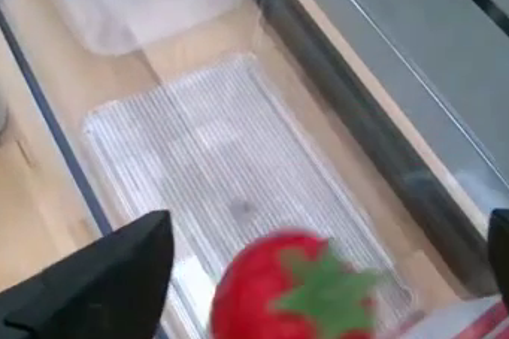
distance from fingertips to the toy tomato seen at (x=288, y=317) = 10 centimeters
